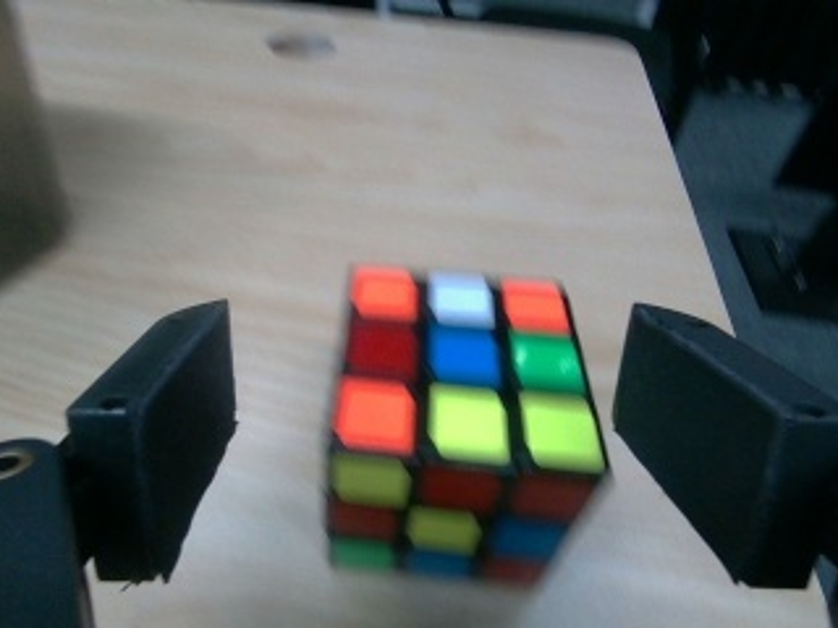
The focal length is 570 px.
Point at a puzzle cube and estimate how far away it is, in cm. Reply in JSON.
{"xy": [467, 459], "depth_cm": 10.8}
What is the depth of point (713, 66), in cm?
191.8
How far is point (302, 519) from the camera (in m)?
0.157
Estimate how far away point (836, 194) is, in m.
1.134
